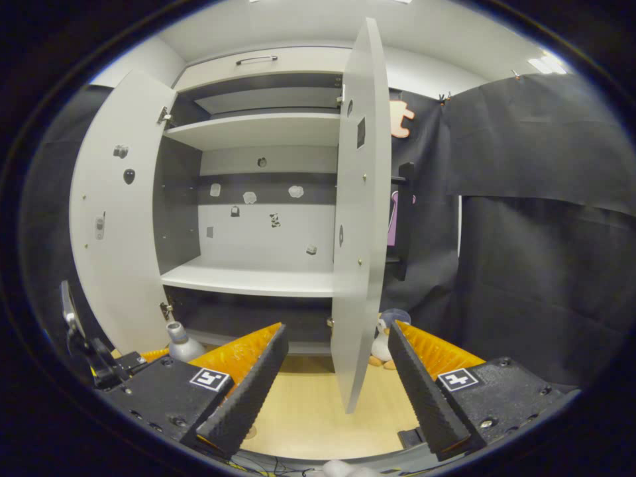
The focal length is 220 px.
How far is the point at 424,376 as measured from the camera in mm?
68

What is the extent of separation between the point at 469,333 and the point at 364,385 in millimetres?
621

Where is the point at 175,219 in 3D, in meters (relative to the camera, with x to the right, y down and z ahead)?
(-0.425, -0.066, 0.523)

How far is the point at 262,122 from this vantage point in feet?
1.405

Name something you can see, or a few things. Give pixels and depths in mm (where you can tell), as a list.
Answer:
- small penguin toy [382,344]
- cabinet shelves [248,281]: 504 mm

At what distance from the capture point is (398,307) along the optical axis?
106.5 centimetres

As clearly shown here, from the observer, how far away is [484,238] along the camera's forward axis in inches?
26.75

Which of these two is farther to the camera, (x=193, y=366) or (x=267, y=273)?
(x=267, y=273)

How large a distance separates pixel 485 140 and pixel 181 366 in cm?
109.7

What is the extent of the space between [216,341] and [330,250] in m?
0.484

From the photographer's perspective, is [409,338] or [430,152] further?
[430,152]

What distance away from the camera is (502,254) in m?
0.595

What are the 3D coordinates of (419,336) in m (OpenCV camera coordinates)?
(0.063, 0.070, 0.110)

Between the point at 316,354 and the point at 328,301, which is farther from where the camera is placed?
the point at 328,301

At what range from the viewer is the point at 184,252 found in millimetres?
580

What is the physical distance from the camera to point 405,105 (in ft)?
2.710

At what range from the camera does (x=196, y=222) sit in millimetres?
647

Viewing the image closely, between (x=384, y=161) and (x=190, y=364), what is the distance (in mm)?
217
